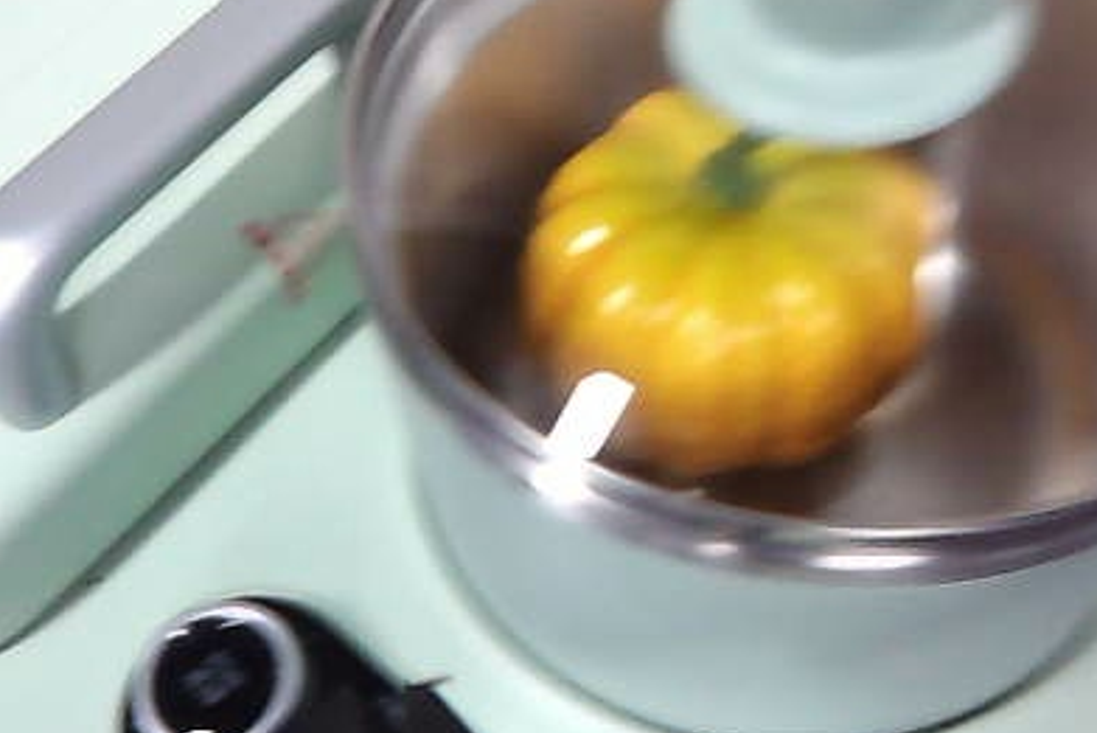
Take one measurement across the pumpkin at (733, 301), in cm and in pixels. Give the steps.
Actual size ≈ 7.8 cm
Opposite edges: (532, 238), (914, 359)
Size in pixels = √((914 − 532)² + (359 − 238)²) = 401 px
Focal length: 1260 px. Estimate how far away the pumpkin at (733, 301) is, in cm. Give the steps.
Distance from the camera = focal length × actual size / size in pixels = 1260 × 7.8 / 401 = 24.5 cm
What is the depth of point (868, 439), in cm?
27.3
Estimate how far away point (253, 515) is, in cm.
28.8
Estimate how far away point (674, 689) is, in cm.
22.8
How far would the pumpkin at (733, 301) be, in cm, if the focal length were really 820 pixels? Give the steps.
Distance from the camera = focal length × actual size / size in pixels = 820 × 7.8 / 401 = 16.0 cm
